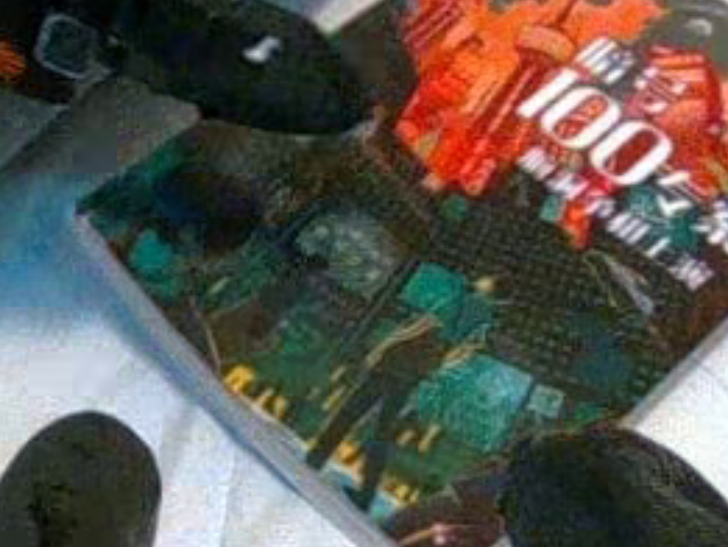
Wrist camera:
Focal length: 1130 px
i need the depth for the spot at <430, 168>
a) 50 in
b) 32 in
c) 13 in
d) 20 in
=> c) 13 in
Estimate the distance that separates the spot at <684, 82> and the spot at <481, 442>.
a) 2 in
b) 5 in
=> b) 5 in
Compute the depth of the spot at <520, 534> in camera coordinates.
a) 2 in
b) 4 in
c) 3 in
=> b) 4 in
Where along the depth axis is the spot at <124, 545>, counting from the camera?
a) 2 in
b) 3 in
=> b) 3 in
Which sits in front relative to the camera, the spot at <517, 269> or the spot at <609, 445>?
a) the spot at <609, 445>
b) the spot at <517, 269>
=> a) the spot at <609, 445>
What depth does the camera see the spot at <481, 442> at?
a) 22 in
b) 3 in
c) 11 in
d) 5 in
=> c) 11 in
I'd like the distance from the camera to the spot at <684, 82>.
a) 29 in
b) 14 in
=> b) 14 in
